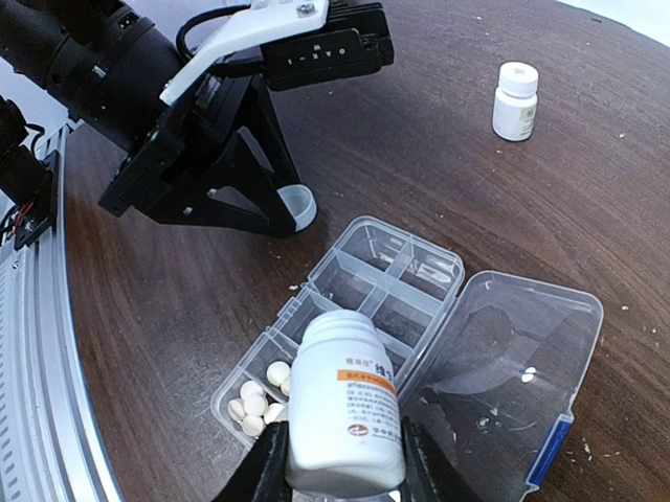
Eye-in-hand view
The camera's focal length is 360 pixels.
For the small capped white bottle at pixel <515, 101> versus the white labelled bottle at pixel <345, 402>, the deeper object is the small capped white bottle.
A straight line from point <526, 112> to the white labelled bottle at pixel <345, 402> would be 212 millimetres long.
Looking through the camera, point <273, 152> is about 205 millimetres away.
Seen from the camera, point <427, 196> lies at a depth of 211 millimetres.
